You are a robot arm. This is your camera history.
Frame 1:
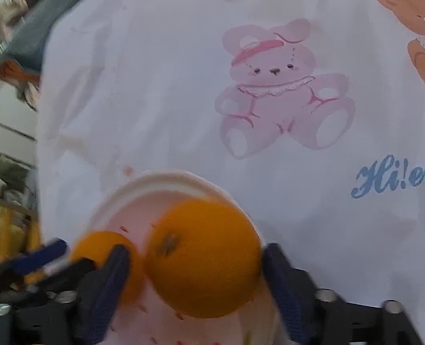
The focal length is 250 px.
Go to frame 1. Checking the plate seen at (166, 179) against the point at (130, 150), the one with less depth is the plate seen at (166, 179).
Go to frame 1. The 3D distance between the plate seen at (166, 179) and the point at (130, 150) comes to 8.2 centimetres.
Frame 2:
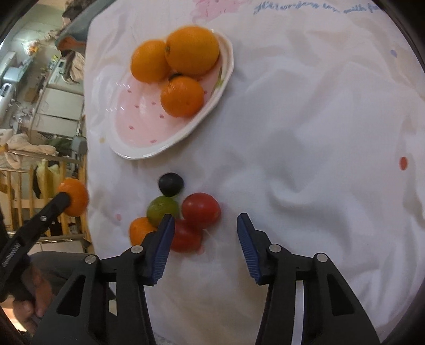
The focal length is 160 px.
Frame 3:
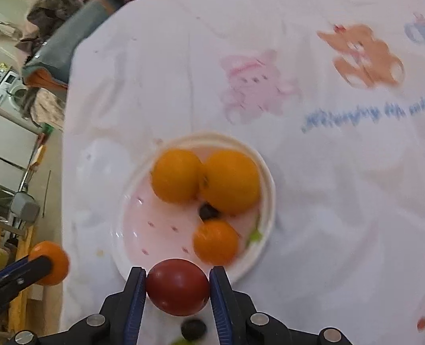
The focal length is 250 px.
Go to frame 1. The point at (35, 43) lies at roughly 31.0 centimetres from the camera.
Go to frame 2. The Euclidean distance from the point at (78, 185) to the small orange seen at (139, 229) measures 8.7 centimetres.
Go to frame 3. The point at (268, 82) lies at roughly 31.4 centimetres from the camera.
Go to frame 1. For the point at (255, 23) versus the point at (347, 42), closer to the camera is the point at (347, 42).
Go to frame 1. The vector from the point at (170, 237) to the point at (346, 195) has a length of 9.9 centimetres.
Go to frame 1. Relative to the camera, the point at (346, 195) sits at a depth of 12.6 centimetres.
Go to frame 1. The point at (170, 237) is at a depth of 11.6 centimetres.
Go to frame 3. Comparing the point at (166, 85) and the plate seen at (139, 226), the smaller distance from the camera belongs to the plate seen at (139, 226).
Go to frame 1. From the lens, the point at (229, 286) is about 10.9 centimetres away.
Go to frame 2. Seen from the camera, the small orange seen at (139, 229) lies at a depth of 14.7 centimetres.
